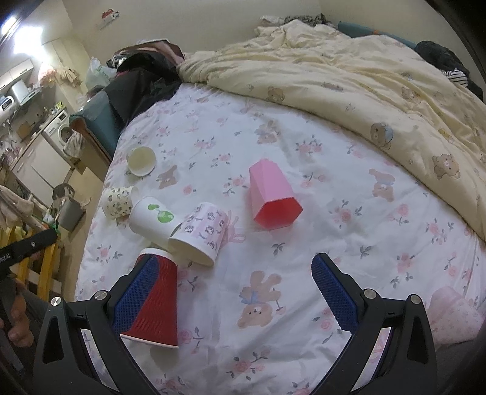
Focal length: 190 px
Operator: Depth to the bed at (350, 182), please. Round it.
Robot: Approximately 26 cm
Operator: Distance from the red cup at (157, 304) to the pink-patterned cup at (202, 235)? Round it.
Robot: Approximately 10 cm
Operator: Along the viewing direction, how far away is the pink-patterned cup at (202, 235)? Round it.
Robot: Approximately 22 cm
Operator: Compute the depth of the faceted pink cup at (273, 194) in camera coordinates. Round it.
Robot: Approximately 23 cm
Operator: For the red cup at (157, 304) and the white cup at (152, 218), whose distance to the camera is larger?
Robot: The white cup
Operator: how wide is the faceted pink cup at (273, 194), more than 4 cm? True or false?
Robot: True
